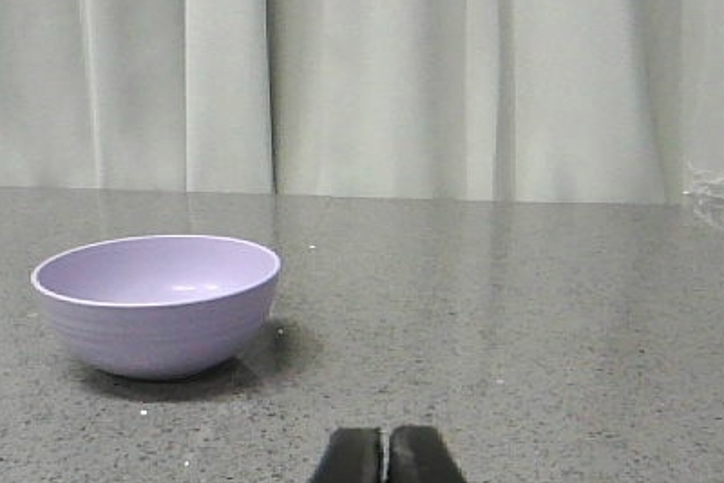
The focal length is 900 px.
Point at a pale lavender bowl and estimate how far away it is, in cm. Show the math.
Location: (105, 312)
Edges: (42, 307), (270, 307)
Size in pixels = 270 - 42 = 228 px
True size ~ 11.6 cm
Distance from the camera = focal length * true size / size in pixels = 900 * 11.6 / 228 = 45.8 cm
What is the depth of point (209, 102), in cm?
94.0
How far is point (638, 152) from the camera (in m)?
0.942
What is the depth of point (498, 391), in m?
0.492
